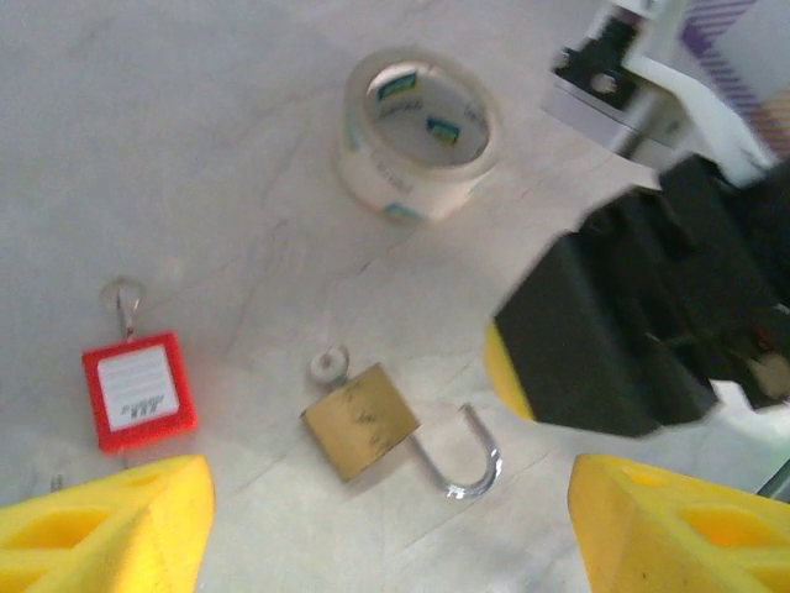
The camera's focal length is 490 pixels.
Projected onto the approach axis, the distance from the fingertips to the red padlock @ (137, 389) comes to 10.3 cm.
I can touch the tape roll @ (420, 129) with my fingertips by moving 2.3 cm to the right, 2.9 cm up and 29.3 cm forward.
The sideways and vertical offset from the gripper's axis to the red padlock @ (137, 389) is 10.9 cm to the left and 5.5 cm down.
